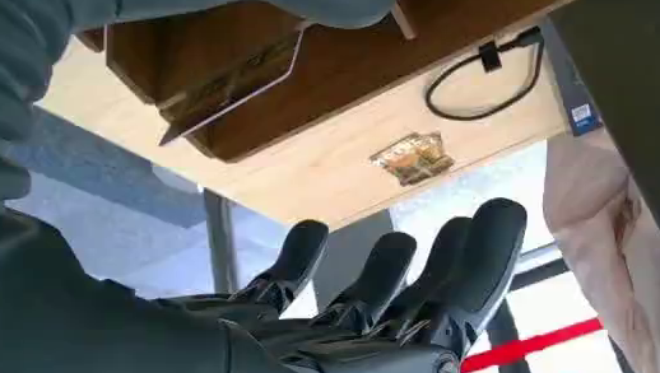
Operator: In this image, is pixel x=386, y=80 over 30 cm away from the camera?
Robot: no
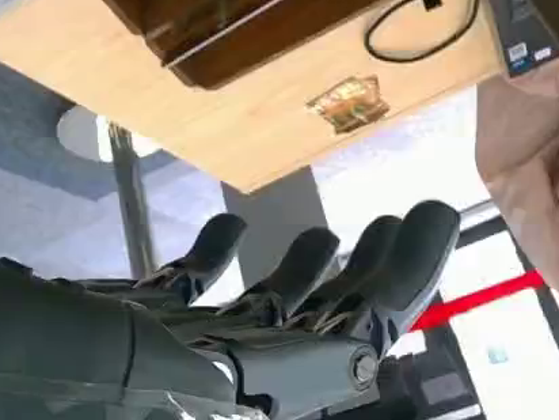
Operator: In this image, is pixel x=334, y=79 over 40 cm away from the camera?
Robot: yes
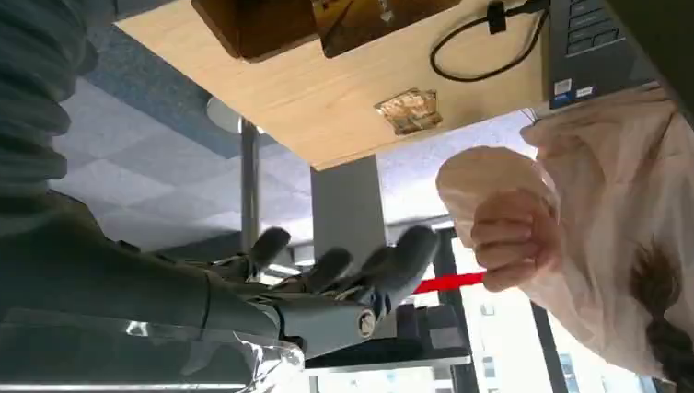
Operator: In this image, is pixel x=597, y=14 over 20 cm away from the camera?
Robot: yes
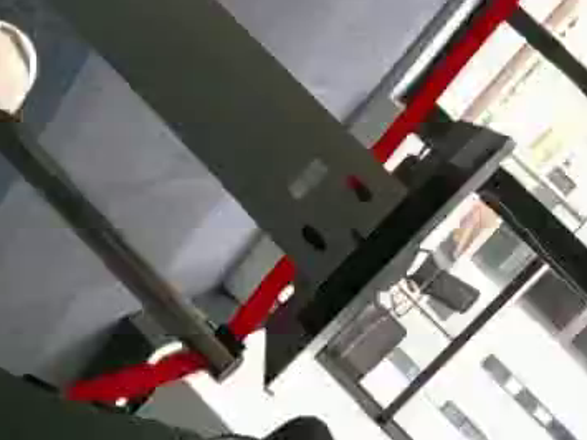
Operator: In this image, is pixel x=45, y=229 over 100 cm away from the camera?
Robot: yes
